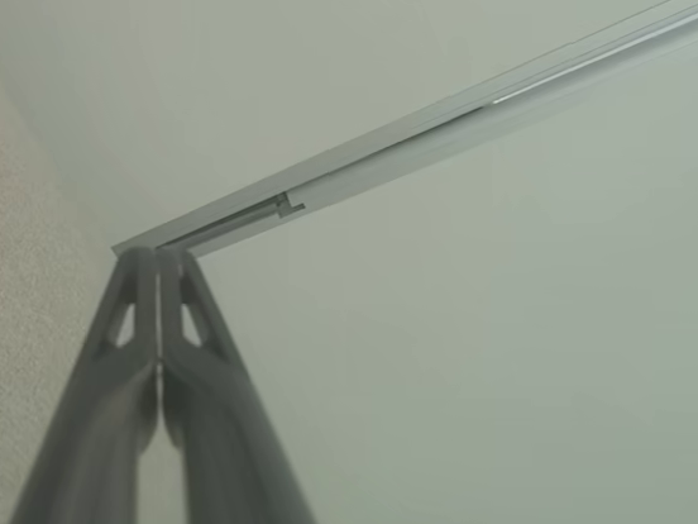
[request] What's the camera's distance to point (x=560, y=86) in inches? Answer in JSON.
[reply] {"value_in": 24.7}
[request] distance camera point (x=441, y=33)
Answer in inches. Answer in JSON.
[reply] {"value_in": 24.1}
[request] How far does point (x=641, y=374) lie from the point of view of this shot in inches? Answer in JSON.
[reply] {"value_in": 32.3}
[request] the depth at point (x=673, y=151) in inches? Answer in JSON.
[reply] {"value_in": 27.2}
[request] Is point (x=22, y=433) at a shallower depth than point (x=53, y=341)? Answer in JSON.
[reply] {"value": true}
